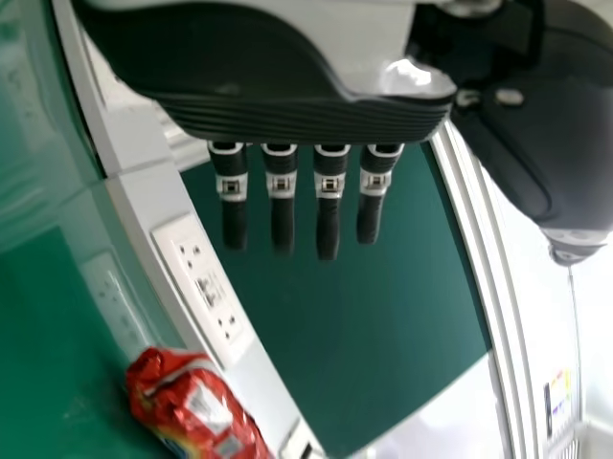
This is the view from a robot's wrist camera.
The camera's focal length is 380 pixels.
Q: What is the distance between the camera and pixel (x=164, y=409) (centimeters)?
A: roughly 17.6 centimetres
